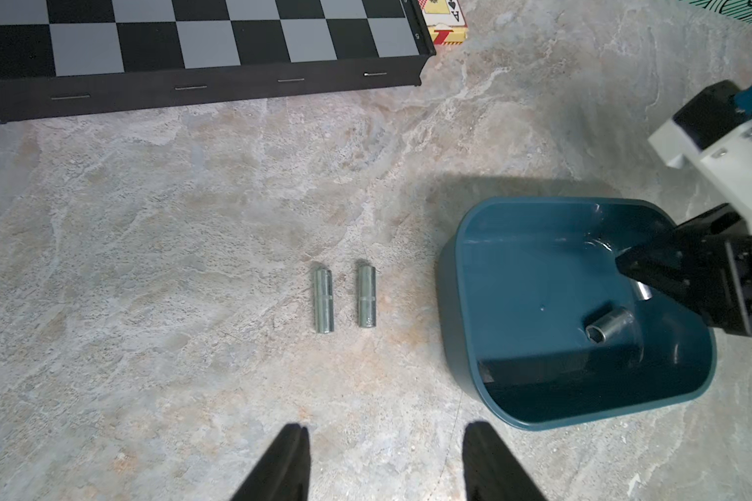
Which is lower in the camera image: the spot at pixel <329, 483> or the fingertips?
the spot at pixel <329, 483>
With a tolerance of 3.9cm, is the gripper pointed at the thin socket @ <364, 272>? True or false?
false
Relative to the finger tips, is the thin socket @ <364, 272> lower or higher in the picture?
higher
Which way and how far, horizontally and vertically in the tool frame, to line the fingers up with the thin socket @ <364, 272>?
left 1.9cm; down 5.5cm
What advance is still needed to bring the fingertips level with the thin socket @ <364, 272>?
18.0cm
